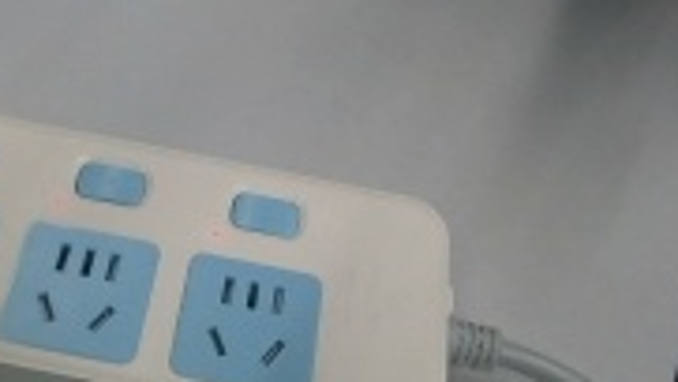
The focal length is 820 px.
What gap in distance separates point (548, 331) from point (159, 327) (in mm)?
121

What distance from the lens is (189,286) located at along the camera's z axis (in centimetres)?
19.9

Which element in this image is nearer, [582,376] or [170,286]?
[170,286]

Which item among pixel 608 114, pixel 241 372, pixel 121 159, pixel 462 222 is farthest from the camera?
pixel 608 114

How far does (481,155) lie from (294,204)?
89 mm

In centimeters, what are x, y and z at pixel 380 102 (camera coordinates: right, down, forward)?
(1.3, -3.0, 28.9)

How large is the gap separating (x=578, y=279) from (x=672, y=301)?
0.030m

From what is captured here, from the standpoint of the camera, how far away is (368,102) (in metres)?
0.288

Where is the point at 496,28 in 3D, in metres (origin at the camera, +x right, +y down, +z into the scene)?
(0.057, -0.060, 0.323)

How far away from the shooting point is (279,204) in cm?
21.9

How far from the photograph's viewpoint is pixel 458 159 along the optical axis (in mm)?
282

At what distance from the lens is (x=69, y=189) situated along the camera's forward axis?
0.208 m

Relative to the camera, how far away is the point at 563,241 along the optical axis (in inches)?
10.73

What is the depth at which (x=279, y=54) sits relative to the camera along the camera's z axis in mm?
292

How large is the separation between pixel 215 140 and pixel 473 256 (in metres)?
0.089

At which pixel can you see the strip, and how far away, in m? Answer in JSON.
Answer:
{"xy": [121, 286], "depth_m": 0.194}

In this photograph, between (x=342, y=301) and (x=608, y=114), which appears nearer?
(x=342, y=301)

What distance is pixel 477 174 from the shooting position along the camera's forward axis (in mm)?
281
